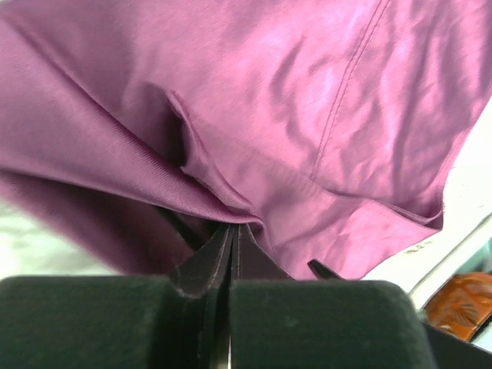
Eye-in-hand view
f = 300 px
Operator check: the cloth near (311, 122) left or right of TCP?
right

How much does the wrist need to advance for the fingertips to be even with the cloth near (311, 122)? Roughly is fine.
4 cm

